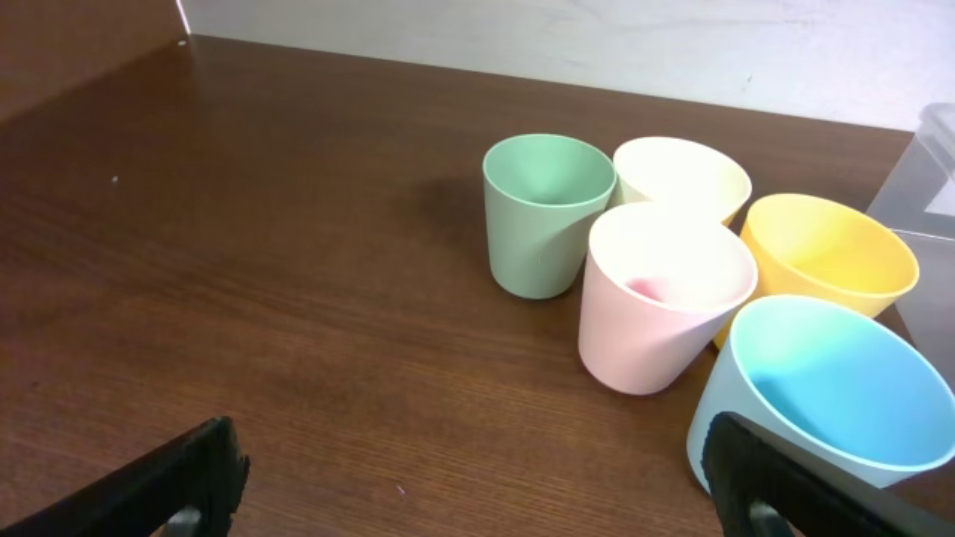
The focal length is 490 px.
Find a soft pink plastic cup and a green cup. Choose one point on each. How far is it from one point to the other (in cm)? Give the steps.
Soft pink plastic cup: at (672, 273), depth ≈ 26.9 cm
Green cup: at (548, 172), depth ≈ 31.1 cm
Offset in the image plane ≈ 9.0 cm
Depth offset = 31.1 − 26.9 = 4.2 cm
Distance = √(offset in the image plane² + depth offset²) = √(9.0² + 4.2²) = 9.9 cm
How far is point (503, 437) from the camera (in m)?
0.25
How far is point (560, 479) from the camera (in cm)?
23.3
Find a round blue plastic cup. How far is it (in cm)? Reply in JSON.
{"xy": [821, 375], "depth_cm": 22.0}
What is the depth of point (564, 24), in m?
0.53
